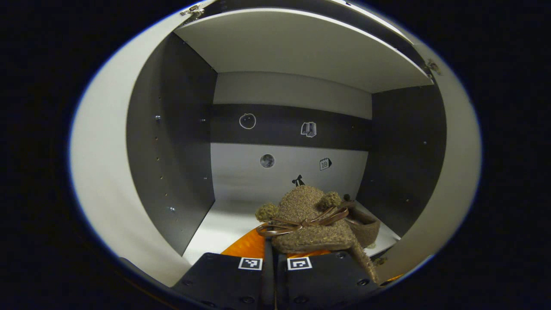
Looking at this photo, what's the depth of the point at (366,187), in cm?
Approx. 38 cm.
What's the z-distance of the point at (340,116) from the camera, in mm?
Approx. 354 mm.
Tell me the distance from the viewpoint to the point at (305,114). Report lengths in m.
Approx. 0.35 m.
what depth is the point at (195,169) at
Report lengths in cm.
Approx. 27 cm.
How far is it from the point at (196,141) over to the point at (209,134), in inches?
Approx. 3 in.
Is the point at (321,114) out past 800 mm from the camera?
No.
